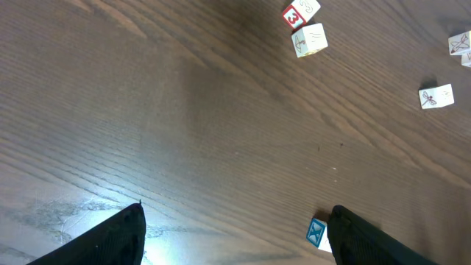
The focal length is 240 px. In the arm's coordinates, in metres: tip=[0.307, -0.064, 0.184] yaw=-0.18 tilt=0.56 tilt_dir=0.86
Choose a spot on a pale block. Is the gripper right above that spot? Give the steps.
Pale block: pixel (436, 96)
Spot straight below the gripper: (186, 164)
Gap right in the image ≈ 0.359 m
Gap up in the image ≈ 0.095 m
Image right, in the arm's axes = (cos(yaw), sin(yaw)) = (cos(-0.18), sin(-0.18)) = (0.984, -0.179)
Image up, in the arm's axes = (-sin(yaw), cos(yaw)) = (0.179, 0.984)
Move = gap right × image right + gap up × image up = 0.359 × (0.984, -0.179) + 0.095 × (0.179, 0.984) = (0.370, 0.029) m
New position = tip + move = (0.307, -0.064) + (0.370, 0.029) = (0.677, -0.035) m
Distance to move = √(0.370² + 0.029²) = 0.371 m
Lined up (within 0.02 m)? 0.371 ≥ 0.02, so no
